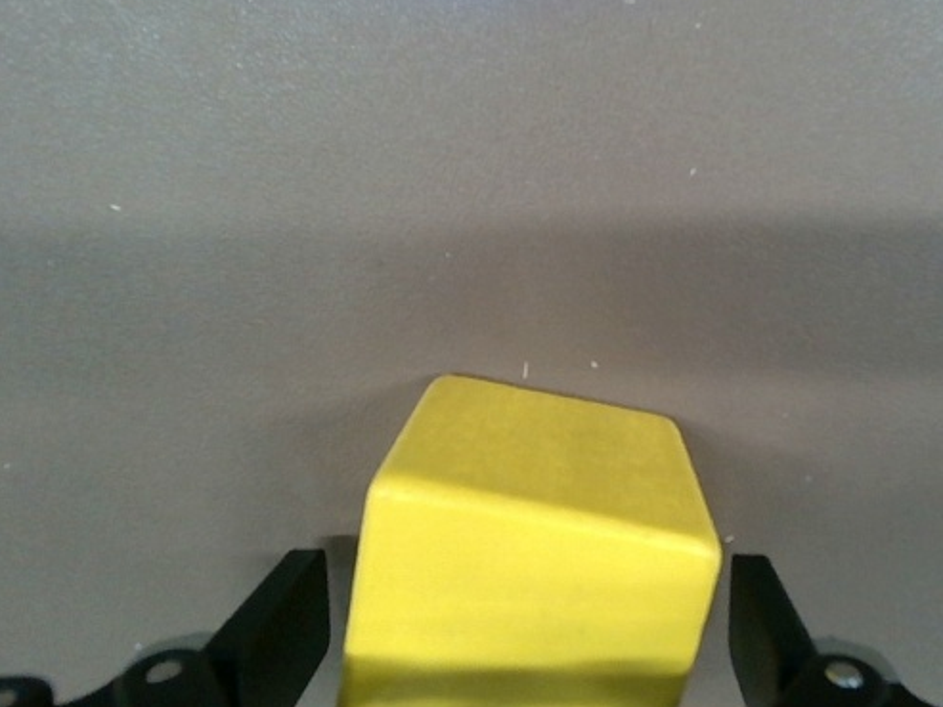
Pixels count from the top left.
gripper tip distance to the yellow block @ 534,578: 67 mm
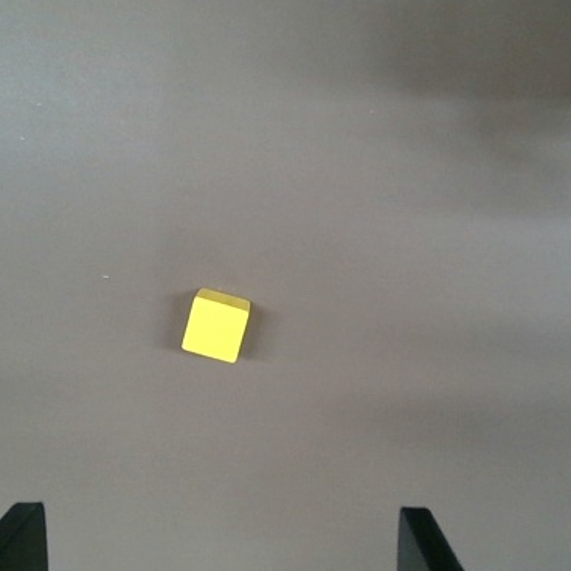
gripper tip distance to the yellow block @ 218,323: 365 mm
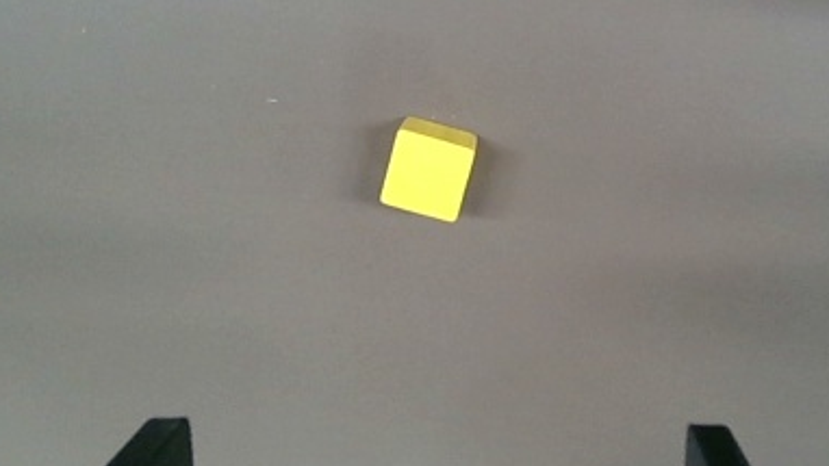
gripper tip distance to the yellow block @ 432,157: 359 mm
